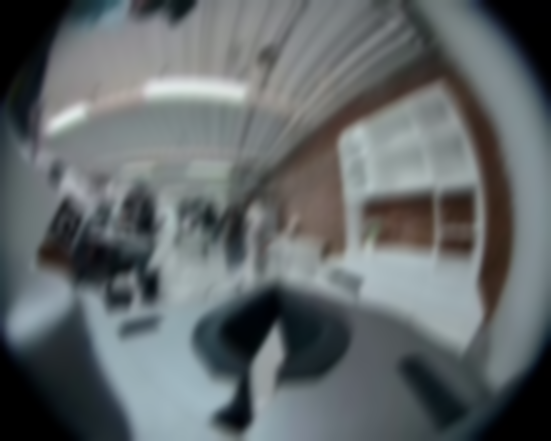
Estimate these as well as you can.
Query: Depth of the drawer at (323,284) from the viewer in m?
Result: 0.92m.
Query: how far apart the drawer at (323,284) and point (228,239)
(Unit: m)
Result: 1.29m.
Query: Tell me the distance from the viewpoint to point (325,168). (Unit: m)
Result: 1.77m.
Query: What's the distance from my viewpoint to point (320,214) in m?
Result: 1.90m.
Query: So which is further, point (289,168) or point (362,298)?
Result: Point (289,168).
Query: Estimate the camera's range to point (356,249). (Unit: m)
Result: 1.16m.
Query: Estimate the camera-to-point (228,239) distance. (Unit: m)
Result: 1.68m.
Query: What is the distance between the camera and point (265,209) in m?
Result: 3.01m.
